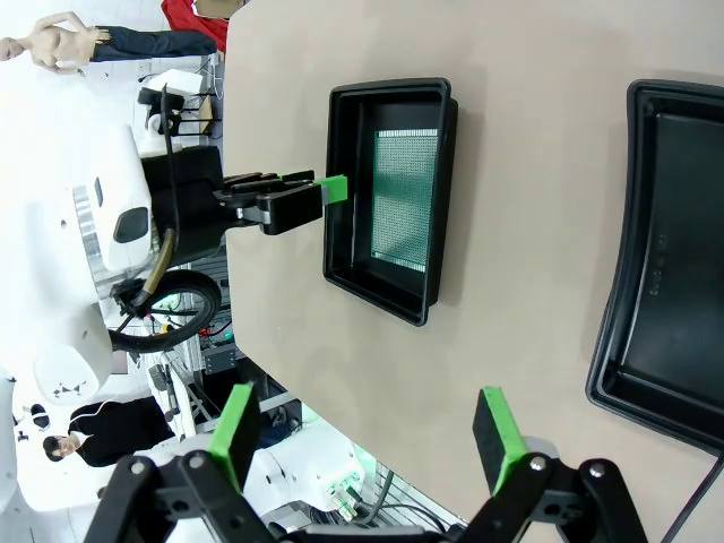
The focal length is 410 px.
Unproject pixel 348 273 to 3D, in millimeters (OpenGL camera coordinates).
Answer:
(-13, 8, -398)

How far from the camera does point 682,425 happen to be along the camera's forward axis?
168 millimetres

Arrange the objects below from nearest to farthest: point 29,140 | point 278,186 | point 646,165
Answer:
point 646,165
point 278,186
point 29,140

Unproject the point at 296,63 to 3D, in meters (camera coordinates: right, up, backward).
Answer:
(-0.079, 0.262, -0.435)

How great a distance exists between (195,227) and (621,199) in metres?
0.28

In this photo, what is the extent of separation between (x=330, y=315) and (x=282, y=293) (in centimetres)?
11.3

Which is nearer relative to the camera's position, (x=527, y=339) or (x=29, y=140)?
(x=527, y=339)

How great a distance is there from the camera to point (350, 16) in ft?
1.16

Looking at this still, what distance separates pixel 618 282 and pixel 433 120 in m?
0.19

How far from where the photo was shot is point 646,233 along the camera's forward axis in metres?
0.20

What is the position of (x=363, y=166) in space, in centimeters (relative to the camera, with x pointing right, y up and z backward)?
(0.1, 10.9, -37.5)

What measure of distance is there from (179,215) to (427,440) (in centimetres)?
30.3

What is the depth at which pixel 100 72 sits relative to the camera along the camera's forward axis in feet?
7.55

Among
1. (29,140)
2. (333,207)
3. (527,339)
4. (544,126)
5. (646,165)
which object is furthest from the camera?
(29,140)

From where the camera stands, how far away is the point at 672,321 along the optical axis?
7.52 inches

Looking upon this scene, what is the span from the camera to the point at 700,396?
178mm

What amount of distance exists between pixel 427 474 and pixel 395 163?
309mm

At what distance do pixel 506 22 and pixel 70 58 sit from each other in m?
2.91

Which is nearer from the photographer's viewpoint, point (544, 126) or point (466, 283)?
point (544, 126)

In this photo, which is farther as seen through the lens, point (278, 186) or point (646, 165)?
point (278, 186)

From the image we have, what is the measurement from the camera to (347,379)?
46.2 cm

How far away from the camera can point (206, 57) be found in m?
2.76

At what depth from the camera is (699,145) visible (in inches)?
6.32
